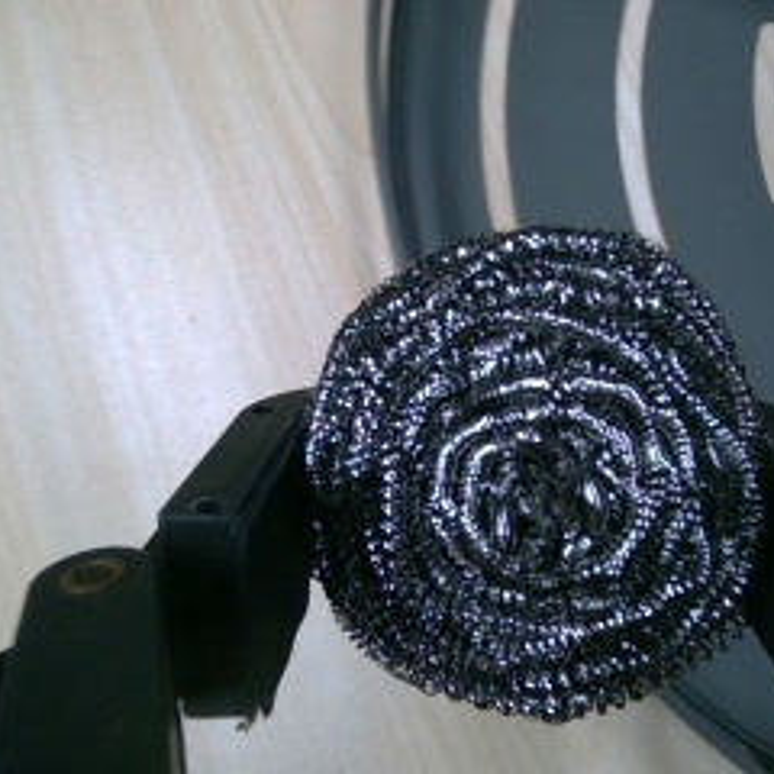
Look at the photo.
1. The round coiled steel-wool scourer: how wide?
Looks like 47 millimeters.
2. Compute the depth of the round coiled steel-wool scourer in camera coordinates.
I'd estimate 69 millimeters.
